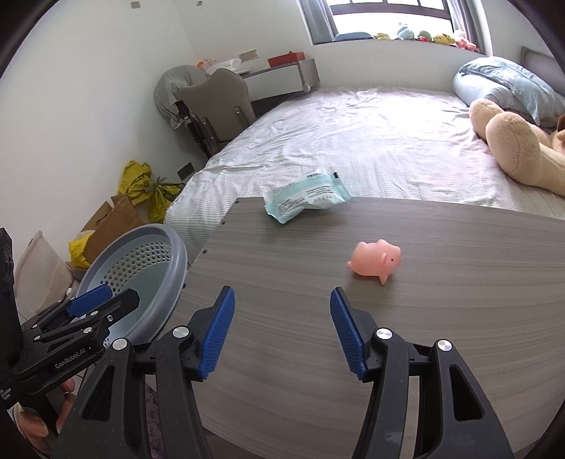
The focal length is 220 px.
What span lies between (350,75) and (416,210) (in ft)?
5.143

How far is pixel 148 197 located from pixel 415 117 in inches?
60.46

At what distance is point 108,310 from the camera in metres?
0.117

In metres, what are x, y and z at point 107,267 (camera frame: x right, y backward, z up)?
(-0.363, -0.337, -0.065)

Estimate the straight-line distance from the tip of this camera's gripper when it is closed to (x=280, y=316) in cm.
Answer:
7.8

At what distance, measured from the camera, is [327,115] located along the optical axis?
2.749ft

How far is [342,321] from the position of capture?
9.2cm

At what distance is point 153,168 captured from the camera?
130.9 cm

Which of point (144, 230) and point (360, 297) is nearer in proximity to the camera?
point (360, 297)

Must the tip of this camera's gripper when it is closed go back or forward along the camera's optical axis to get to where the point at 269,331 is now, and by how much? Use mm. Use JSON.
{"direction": "forward", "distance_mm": 60}

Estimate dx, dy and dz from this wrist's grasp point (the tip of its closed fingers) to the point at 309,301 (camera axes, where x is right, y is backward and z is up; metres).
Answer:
(0.024, -0.071, -0.026)

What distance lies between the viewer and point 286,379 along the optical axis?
0.499 feet

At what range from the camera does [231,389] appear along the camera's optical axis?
0.154m

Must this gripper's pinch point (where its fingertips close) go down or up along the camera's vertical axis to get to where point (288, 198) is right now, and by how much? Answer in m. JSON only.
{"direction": "up", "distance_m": 0.085}

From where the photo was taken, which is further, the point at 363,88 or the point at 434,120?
the point at 363,88

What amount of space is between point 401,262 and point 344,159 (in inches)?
16.36

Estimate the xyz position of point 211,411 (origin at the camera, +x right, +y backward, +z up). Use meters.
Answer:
(-0.065, -0.140, -0.158)

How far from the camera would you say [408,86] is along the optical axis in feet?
3.609

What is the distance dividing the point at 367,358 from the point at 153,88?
185.8 cm

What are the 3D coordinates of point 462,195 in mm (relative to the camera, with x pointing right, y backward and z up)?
(389, -345, 90)

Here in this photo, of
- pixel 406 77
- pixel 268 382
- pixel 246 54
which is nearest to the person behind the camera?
pixel 268 382

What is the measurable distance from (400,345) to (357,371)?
1.9 centimetres

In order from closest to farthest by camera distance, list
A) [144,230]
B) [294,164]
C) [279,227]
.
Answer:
[279,227] → [144,230] → [294,164]

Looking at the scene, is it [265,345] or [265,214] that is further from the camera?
[265,214]

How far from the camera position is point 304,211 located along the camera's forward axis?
28.9 centimetres

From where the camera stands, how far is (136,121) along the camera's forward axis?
1097mm

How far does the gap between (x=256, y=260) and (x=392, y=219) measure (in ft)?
0.562
